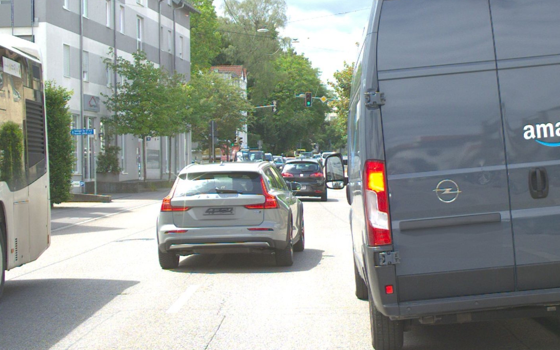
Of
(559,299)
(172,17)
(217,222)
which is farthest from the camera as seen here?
(172,17)

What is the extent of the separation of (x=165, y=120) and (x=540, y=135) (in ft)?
177

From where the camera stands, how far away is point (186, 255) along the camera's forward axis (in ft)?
61.3

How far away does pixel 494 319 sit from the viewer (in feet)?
33.5

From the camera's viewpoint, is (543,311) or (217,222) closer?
(543,311)

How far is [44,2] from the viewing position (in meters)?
55.0

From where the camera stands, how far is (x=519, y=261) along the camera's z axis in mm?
9384

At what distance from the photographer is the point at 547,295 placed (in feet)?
30.8

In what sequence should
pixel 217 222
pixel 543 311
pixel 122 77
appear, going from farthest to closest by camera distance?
1. pixel 122 77
2. pixel 217 222
3. pixel 543 311

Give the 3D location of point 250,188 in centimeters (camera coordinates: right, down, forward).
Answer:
(-42, 19, 1964)

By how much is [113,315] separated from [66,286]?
11.8 feet

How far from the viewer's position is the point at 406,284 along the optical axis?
9.38 metres

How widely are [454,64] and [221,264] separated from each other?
1039cm

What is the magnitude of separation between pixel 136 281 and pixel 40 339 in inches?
226

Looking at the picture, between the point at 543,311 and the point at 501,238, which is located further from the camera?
the point at 543,311

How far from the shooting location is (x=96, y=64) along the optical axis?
2408 inches

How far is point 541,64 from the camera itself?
942cm

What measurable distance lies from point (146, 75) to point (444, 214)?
54.4m

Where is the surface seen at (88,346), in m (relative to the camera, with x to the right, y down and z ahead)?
(-1.53, 1.36, 10.80)

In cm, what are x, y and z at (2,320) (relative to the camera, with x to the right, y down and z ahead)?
(-268, 140, 1307)

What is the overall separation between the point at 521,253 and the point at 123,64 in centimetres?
5754

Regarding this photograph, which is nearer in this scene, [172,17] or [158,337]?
[158,337]

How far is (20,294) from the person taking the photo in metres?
15.1
